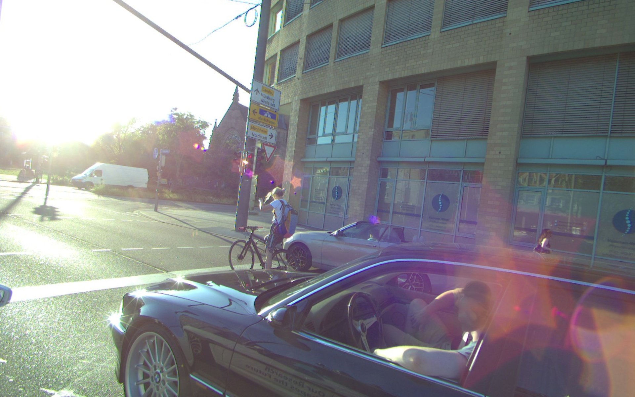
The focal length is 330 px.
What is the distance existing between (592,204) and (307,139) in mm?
13123

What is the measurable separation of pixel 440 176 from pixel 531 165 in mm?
4792

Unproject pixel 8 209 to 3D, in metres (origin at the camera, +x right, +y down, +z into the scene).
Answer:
(-10.66, 0.08, 11.20)

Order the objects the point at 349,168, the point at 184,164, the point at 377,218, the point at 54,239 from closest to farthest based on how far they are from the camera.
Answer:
the point at 54,239 → the point at 377,218 → the point at 349,168 → the point at 184,164

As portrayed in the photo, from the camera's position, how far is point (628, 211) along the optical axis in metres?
9.58

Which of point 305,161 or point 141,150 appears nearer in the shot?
point 305,161

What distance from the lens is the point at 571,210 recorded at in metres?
10.4

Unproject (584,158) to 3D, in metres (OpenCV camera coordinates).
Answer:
(8.33, -1.48, 10.21)

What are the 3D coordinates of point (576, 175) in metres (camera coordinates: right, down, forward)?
(8.28, -0.99, 10.49)

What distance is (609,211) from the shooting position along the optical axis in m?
9.85

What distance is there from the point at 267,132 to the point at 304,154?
517cm

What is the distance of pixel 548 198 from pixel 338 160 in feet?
29.0

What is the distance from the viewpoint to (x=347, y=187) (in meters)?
16.1

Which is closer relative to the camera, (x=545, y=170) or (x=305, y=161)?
(x=545, y=170)

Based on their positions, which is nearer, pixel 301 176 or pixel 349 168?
pixel 349 168

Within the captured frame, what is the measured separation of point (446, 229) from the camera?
1269 cm

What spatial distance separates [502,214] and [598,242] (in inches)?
106

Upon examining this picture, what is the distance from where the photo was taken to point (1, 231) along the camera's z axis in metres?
7.43

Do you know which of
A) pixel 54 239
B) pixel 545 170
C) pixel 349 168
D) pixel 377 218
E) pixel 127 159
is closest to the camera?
pixel 54 239

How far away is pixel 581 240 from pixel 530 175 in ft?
8.77

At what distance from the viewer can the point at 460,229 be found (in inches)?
487

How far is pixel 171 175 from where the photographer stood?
6385 cm

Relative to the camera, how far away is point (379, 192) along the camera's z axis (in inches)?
582
